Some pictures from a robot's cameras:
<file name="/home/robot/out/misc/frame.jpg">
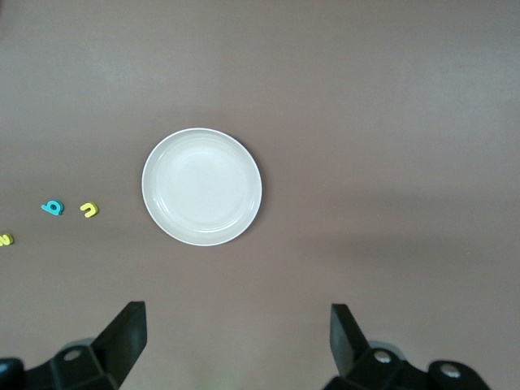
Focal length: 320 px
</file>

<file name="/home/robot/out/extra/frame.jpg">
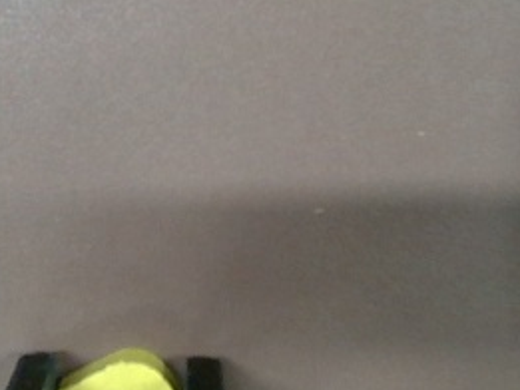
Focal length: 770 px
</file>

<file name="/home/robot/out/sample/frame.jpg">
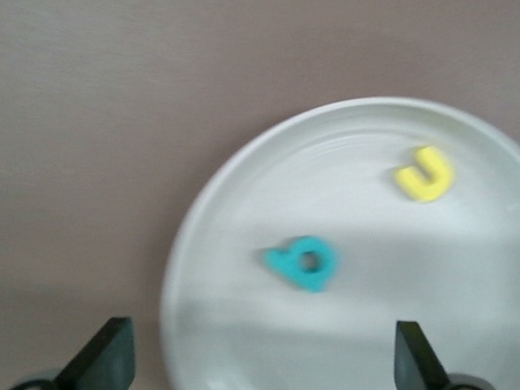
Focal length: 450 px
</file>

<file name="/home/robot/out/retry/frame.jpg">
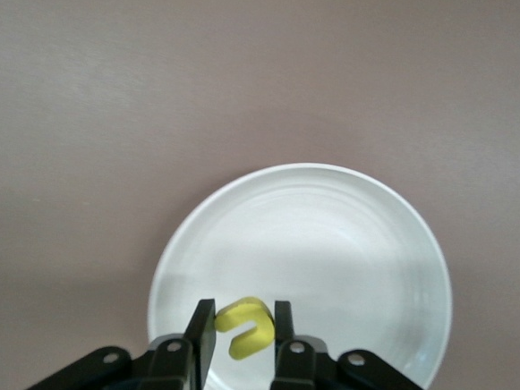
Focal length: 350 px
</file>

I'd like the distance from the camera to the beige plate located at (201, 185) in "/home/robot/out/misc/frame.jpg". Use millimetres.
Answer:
Estimated at 538 millimeters.
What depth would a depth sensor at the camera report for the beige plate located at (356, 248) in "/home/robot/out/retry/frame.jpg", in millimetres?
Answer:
Estimated at 243 millimeters.
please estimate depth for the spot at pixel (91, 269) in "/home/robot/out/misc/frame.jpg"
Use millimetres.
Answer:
About 588 millimeters from the camera.
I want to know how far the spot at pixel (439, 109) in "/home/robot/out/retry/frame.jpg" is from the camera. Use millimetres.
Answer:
It's about 250 millimeters away.
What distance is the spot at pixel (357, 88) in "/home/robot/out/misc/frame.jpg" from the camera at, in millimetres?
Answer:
Depth: 498 millimeters.
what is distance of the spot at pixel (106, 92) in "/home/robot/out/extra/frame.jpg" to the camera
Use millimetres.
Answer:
Its depth is about 153 millimeters.
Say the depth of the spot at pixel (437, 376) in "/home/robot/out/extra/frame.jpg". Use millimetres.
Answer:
Approximately 164 millimeters.
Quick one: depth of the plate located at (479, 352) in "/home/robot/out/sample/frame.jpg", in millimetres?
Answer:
I'd estimate 229 millimeters.
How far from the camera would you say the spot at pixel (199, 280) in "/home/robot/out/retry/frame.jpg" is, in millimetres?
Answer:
The depth is 235 millimeters.
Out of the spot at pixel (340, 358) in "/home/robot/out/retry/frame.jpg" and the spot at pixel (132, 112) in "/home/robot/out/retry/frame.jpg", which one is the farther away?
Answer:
It's the spot at pixel (132, 112) in "/home/robot/out/retry/frame.jpg".
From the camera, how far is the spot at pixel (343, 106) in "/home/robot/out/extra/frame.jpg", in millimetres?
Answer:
The camera is 156 millimeters from the spot at pixel (343, 106) in "/home/robot/out/extra/frame.jpg".
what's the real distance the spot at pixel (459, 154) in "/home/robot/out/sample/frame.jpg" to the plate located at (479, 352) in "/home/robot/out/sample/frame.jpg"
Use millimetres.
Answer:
approx 106 millimeters
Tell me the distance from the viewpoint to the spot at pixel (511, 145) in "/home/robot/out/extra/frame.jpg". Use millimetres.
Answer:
158 millimeters from the camera.
